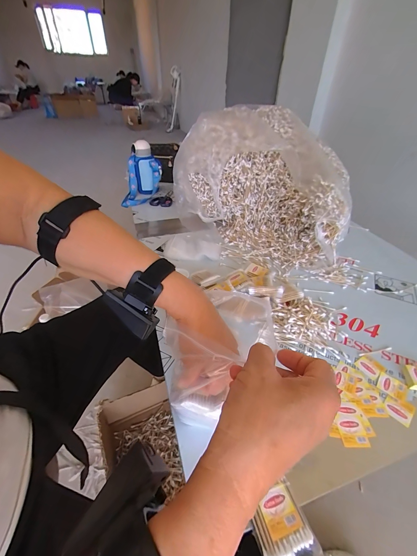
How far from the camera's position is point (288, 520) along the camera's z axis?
29.0 centimetres

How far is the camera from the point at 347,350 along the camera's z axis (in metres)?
0.48

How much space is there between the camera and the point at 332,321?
1.746 feet

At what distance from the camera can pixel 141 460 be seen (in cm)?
17.1

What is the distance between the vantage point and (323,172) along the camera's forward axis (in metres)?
0.79

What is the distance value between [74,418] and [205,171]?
742 millimetres

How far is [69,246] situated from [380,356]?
0.56m

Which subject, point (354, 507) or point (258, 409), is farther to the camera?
point (354, 507)

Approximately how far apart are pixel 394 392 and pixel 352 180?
30.93 inches

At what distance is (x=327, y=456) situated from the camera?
1.163ft

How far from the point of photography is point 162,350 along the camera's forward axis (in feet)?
1.58

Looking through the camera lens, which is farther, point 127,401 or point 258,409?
point 127,401

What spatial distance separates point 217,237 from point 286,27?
1634 millimetres

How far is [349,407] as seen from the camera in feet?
1.32

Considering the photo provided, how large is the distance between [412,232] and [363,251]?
389 mm

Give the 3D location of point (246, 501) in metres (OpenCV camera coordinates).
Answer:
(0.020, 0.119, 0.132)

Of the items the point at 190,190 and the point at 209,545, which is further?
the point at 190,190

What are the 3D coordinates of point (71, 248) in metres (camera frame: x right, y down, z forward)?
(-0.141, -0.030, 0.254)

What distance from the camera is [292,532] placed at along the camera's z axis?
282 millimetres

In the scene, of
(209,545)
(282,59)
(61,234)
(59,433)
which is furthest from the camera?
(282,59)

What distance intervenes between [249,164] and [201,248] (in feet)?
1.13

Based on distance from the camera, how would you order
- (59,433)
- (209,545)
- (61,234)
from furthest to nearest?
(59,433) → (61,234) → (209,545)

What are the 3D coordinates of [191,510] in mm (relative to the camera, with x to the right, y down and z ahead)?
(-9, 120, 127)
